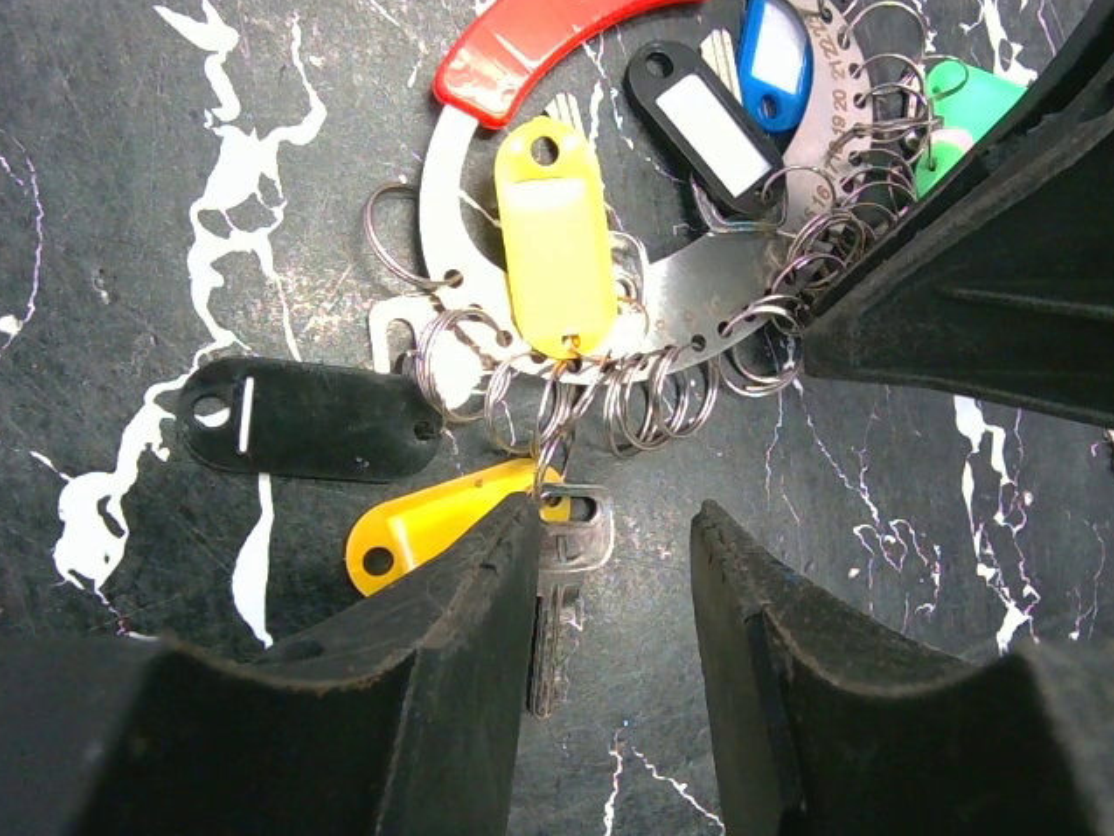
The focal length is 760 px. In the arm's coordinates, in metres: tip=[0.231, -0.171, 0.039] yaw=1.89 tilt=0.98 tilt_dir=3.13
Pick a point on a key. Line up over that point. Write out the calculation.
Key: pixel (577, 548)
Where the gripper would land: (566, 504)
Error right in the picture ≈ 0.004 m
Error up in the picture ≈ -0.011 m
Picture right, in the arm's axes = (cos(yaw), sin(yaw)) = (cos(1.89), sin(1.89)) = (-0.314, 0.949)
Picture up, in the arm's axes = (-sin(yaw), cos(yaw)) = (-0.949, -0.314)
Move = error right × picture right + error up × picture up = 0.004 × (-0.314, 0.949) + (-0.011) × (-0.949, -0.314) = (0.009, 0.007) m
Goal = tip + move = (0.231, -0.171) + (0.009, 0.007) = (0.240, -0.164) m
Length of the move = √(0.009² + 0.007²) = 0.011 m
Already lined up (within 0.02 m)? 0.011 < 0.02, so yes
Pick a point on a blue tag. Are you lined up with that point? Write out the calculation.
Blue tag: pixel (773, 44)
Where the gripper would land: (566, 504)
Error right in the picture ≈ 0.055 m
Error up in the picture ≈ 0.116 m
Picture right, in the arm's axes = (cos(yaw), sin(yaw)) = (cos(1.89), sin(1.89)) = (-0.314, 0.949)
Picture up, in the arm's axes = (-sin(yaw), cos(yaw)) = (-0.949, -0.314)
Move = error right × picture right + error up × picture up = 0.055 × (-0.314, 0.949) + 0.116 × (-0.949, -0.314) = (-0.127, 0.016) m
Goal = tip + move = (0.231, -0.171) + (-0.127, 0.016) = (0.104, -0.155) m
Length of the move = √((-0.127)² + 0.016²) = 0.128 m
Lined up (within 0.02 m)? 0.128 ≥ 0.02, so no
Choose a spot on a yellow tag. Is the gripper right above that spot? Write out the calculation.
Yellow tag: pixel (551, 196)
Where the gripper would land: (566, 504)
Error right in the picture ≈ -0.008 m
Error up in the picture ≈ 0.065 m
Picture right, in the arm's axes = (cos(yaw), sin(yaw)) = (cos(1.89), sin(1.89)) = (-0.314, 0.949)
Picture up, in the arm's axes = (-sin(yaw), cos(yaw)) = (-0.949, -0.314)
Move = error right × picture right + error up × picture up = -0.008 × (-0.314, 0.949) + 0.065 × (-0.949, -0.314) = (-0.059, -0.028) m
Goal = tip + move = (0.231, -0.171) + (-0.059, -0.028) = (0.172, -0.199) m
Length of the move = √((-0.059)² + (-0.028)²) = 0.065 m
Lined up (within 0.02 m)? 0.065 ≥ 0.02, so no
